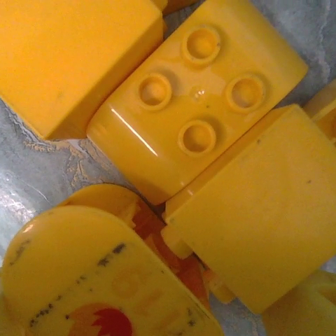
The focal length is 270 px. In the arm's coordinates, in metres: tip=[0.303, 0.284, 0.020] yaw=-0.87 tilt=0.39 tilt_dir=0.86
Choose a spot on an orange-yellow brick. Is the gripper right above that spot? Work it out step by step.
Orange-yellow brick: pixel (196, 105)
Where the gripper would land: (150, 272)
Gap right in the picture ≈ 0.014 m
Gap up in the picture ≈ 0.052 m
Picture right, in the arm's axes = (cos(yaw), sin(yaw)) = (cos(-0.87), sin(-0.87)) = (0.645, -0.764)
Picture up, in the arm's axes = (-sin(yaw), cos(yaw)) = (0.764, 0.645)
Move = gap right * picture right + gap up * picture up = 0.014 * (0.645, -0.764) + 0.052 * (0.764, 0.645) = (0.049, 0.023) m
New position = tip + move = (0.303, 0.284) + (0.049, 0.023) = (0.352, 0.307) m
Length of the move = sqrt(0.049^2 + 0.023^2) = 0.054 m
Lined up (within 0.02 m)? 0.054 >= 0.02, so no
